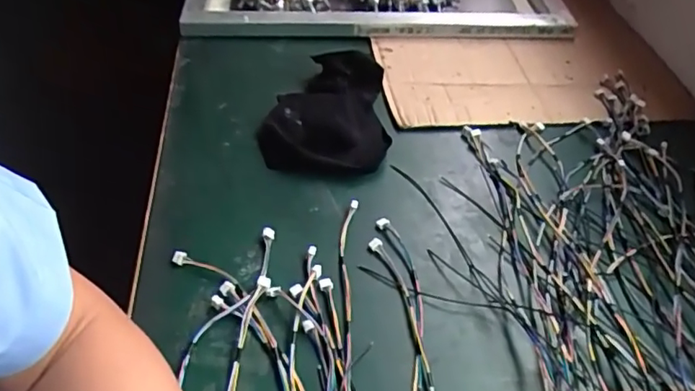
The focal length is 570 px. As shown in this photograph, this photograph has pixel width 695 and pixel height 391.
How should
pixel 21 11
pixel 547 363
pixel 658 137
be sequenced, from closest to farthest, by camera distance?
1. pixel 547 363
2. pixel 658 137
3. pixel 21 11

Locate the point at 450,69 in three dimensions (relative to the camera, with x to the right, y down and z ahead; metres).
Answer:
(0.127, -0.155, 0.697)

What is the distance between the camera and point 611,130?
0.63 m

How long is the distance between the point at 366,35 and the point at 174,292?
1.474ft

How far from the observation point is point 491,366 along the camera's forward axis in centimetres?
41.9

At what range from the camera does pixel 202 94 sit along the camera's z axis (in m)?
0.63

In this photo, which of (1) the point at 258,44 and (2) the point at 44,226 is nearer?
(2) the point at 44,226

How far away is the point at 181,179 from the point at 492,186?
11.98 inches

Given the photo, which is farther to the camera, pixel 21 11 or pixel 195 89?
pixel 21 11

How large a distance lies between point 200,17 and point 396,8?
10.63 inches

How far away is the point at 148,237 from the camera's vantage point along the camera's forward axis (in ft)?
1.59

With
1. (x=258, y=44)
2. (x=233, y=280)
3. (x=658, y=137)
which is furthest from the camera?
(x=258, y=44)

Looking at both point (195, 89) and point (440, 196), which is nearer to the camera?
point (440, 196)

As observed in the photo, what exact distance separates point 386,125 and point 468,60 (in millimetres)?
176

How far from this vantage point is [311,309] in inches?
17.15

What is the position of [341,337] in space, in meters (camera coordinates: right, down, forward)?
(-0.005, 0.107, 0.425)

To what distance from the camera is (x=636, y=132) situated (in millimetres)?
623

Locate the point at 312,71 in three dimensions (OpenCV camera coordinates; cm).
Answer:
(-4.2, -15.1, 68.5)

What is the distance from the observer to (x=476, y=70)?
0.71 metres

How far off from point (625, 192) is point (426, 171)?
0.638 ft

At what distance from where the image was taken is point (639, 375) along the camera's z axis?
394 mm

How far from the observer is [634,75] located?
71.0 centimetres

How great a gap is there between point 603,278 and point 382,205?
0.20 metres
